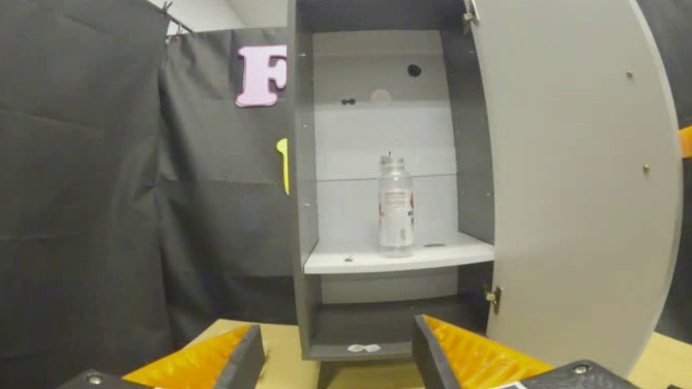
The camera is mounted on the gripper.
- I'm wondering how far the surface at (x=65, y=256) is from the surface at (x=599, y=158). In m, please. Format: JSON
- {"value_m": 1.220}
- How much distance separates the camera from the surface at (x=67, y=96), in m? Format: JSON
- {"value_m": 0.742}
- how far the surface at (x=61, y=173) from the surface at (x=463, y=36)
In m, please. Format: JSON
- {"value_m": 1.202}
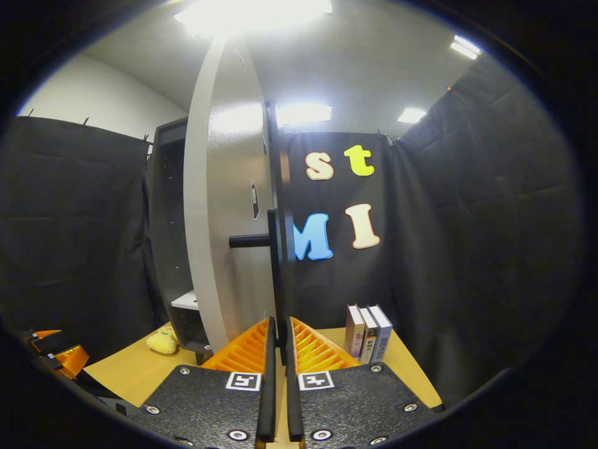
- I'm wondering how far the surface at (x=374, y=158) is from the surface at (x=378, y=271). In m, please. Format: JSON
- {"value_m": 0.832}
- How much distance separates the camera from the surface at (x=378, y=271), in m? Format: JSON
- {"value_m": 1.044}
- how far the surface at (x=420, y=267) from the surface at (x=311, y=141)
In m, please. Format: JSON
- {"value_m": 1.102}
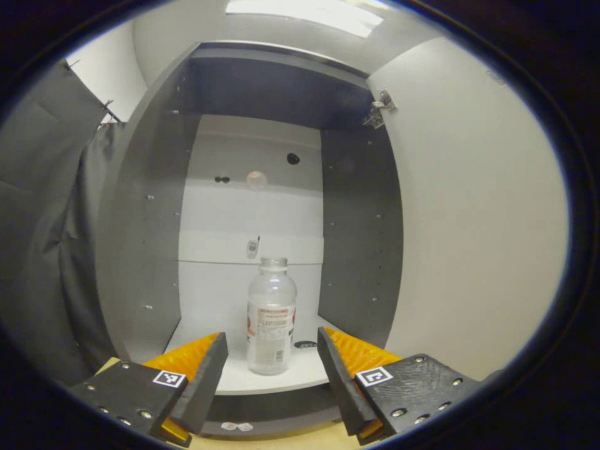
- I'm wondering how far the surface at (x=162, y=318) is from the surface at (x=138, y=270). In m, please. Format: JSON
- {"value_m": 0.138}
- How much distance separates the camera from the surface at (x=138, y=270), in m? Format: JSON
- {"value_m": 0.182}
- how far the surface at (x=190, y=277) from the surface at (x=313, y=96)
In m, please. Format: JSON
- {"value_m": 0.564}
